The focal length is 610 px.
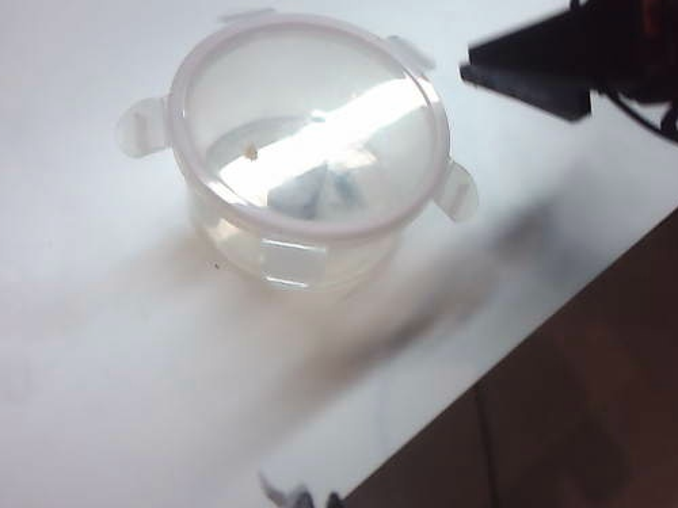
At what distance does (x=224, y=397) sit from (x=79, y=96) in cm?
22.9

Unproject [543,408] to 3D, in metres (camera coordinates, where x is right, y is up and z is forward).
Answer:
(0.404, -0.307, 1.191)

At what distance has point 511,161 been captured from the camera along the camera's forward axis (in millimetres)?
466

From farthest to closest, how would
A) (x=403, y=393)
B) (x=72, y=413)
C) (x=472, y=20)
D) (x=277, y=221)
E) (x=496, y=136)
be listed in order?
(x=472, y=20) → (x=496, y=136) → (x=403, y=393) → (x=72, y=413) → (x=277, y=221)

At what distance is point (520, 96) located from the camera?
36.2 cm

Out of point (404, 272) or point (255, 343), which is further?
point (404, 272)

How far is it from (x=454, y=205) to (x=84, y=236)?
0.795 ft

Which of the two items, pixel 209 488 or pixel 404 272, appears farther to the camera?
pixel 404 272

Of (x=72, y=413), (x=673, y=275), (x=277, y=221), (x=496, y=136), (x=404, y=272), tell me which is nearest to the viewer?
(x=277, y=221)

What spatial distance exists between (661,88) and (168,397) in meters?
0.310

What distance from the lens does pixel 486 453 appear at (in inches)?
44.42

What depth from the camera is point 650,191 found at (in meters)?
0.476

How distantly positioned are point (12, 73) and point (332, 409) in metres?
0.306

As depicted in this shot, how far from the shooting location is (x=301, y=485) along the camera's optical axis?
0.331 m

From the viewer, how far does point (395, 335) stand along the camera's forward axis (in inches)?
15.05

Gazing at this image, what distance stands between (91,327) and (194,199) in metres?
0.101

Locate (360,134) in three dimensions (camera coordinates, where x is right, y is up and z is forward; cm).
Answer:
(1.3, 7.4, 38.1)

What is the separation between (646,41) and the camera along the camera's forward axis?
0.297 metres

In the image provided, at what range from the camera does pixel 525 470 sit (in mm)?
1125

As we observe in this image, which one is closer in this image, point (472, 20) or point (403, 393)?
point (403, 393)

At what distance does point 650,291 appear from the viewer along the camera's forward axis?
1.366m

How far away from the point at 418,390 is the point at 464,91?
253mm

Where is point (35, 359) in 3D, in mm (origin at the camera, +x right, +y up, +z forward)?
(-162, -57, 342)
